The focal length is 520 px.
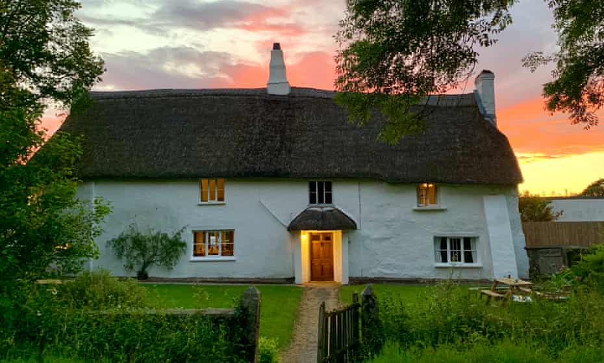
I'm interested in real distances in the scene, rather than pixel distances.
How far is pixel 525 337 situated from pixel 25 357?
7185mm

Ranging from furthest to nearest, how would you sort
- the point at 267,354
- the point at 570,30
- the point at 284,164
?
the point at 284,164, the point at 570,30, the point at 267,354

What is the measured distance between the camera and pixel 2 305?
7.64 m

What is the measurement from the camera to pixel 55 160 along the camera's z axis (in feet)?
28.9

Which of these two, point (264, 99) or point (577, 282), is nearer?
point (577, 282)

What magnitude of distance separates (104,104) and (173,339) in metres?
20.5

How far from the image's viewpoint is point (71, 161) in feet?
29.5

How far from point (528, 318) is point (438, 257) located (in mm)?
14044

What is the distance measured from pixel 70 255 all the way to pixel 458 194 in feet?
56.5

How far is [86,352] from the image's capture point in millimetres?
7488

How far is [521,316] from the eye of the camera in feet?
27.7

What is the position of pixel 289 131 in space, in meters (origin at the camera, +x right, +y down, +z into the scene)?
(-0.57, -2.23, 23.48)

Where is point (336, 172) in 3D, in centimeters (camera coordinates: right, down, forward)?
(145, -39, 2181)

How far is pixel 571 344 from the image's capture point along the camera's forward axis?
758cm

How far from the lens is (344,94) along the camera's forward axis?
13.1 meters

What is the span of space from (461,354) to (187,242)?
1667 cm

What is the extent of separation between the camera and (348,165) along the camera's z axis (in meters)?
22.0

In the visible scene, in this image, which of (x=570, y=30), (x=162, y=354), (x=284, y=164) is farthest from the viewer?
(x=284, y=164)

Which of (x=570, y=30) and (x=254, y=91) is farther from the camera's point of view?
(x=254, y=91)

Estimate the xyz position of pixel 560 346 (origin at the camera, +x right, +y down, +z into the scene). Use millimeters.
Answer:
(3799, 2417, 7680)

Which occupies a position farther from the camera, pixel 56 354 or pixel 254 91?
pixel 254 91

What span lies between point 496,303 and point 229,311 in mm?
5765

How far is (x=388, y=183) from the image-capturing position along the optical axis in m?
22.1
